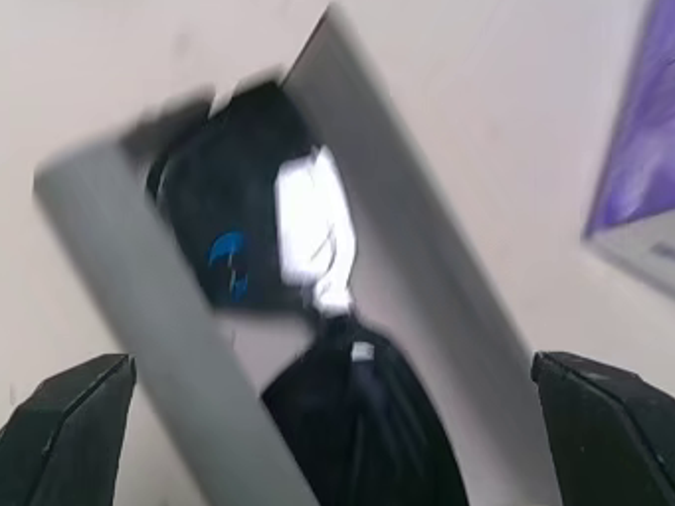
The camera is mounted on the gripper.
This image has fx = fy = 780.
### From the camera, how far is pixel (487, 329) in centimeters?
21.6

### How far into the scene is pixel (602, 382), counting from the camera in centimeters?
11.0

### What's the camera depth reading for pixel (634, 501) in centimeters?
9.4

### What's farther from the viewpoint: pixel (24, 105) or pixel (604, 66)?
pixel (604, 66)

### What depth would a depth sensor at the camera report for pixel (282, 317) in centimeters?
21.8

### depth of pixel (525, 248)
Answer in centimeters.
27.6

